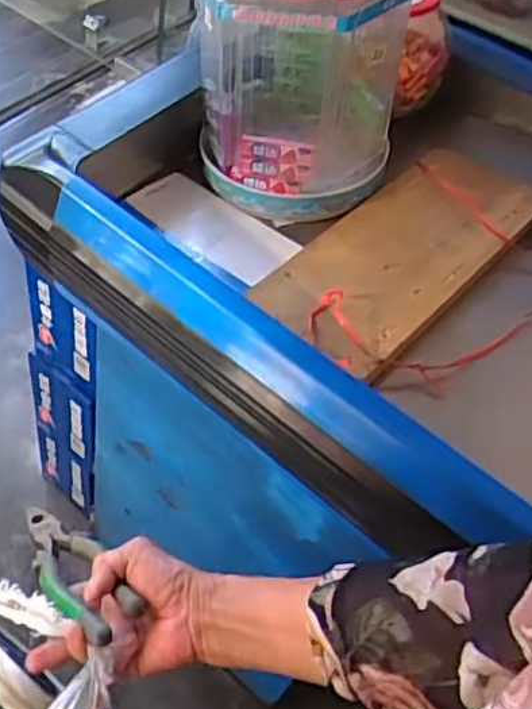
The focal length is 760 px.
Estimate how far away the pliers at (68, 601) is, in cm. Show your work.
Edges: (34, 508), (129, 618)
Physical span across the view ≈ 12.0 cm
Span in pixels = sqrt((129 - 34)^2 + (618 - 508)^2) = 145 px
Depth = focal length * physical span / span in pixels = 760 * 12.0 / 145 = 62.9 cm
